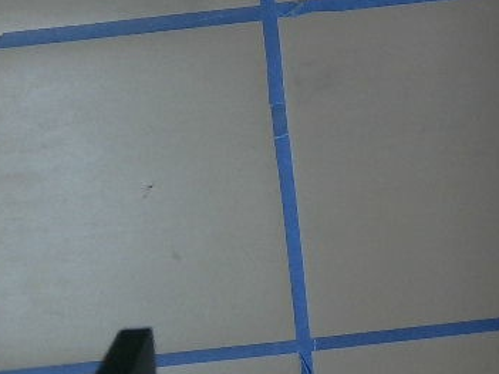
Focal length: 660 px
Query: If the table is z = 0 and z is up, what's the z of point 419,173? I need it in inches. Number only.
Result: 0.0
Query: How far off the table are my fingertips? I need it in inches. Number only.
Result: 11.7
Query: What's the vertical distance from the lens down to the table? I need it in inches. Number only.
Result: 17.5
